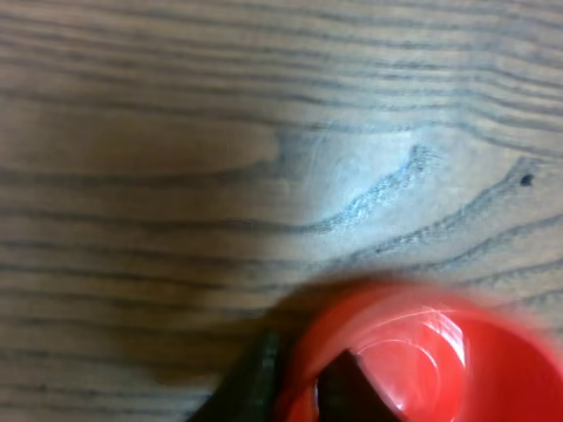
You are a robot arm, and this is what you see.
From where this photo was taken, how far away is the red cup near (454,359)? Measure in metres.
0.102 meters
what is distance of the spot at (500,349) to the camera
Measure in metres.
0.102 meters
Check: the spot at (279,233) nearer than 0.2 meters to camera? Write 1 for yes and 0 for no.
1
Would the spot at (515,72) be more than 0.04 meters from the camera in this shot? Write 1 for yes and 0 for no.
1
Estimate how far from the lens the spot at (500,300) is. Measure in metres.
0.105 meters
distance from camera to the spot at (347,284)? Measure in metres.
0.104 meters
